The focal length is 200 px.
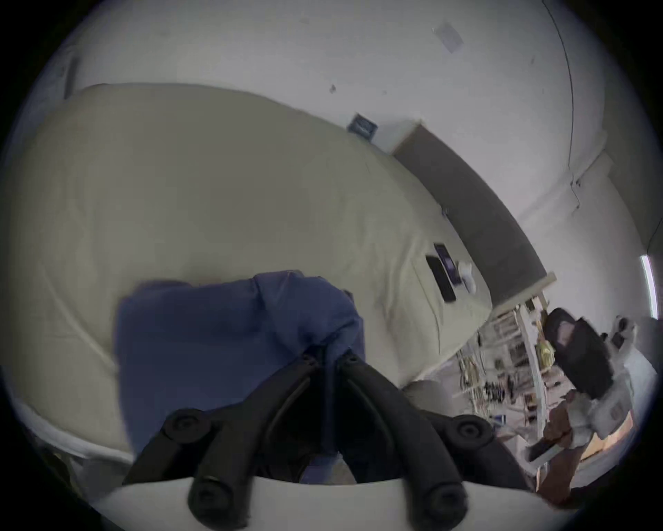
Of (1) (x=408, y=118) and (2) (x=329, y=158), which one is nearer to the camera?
(2) (x=329, y=158)

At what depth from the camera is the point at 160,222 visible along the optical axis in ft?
0.59

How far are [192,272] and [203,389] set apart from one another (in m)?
0.12

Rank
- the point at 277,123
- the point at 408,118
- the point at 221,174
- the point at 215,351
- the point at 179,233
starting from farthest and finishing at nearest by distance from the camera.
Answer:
the point at 408,118, the point at 277,123, the point at 221,174, the point at 179,233, the point at 215,351

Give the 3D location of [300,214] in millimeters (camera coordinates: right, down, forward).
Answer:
(-54, -89, 327)

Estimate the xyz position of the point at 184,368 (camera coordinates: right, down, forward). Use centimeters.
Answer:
(-12.2, 8.4, 11.8)

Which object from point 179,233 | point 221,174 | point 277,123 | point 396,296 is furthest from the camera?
point 277,123

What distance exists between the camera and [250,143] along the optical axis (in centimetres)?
37.0

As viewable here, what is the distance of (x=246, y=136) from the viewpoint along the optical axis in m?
0.38

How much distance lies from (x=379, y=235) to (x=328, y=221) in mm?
136

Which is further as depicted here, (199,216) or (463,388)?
(463,388)

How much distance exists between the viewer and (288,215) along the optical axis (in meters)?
0.31

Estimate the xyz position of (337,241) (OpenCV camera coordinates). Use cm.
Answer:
(0.9, -4.4, 34.3)

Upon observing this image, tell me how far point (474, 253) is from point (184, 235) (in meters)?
0.95

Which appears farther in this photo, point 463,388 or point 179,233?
point 463,388

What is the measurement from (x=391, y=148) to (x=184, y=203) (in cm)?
135.7

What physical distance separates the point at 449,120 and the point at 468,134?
30.4 centimetres

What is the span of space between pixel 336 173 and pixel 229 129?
0.31m

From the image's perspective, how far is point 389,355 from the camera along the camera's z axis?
11.00 inches

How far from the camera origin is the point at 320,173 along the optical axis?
0.45m

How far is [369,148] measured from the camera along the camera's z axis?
91.0cm

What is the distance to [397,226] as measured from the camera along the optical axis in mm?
515

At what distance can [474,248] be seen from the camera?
0.71 m
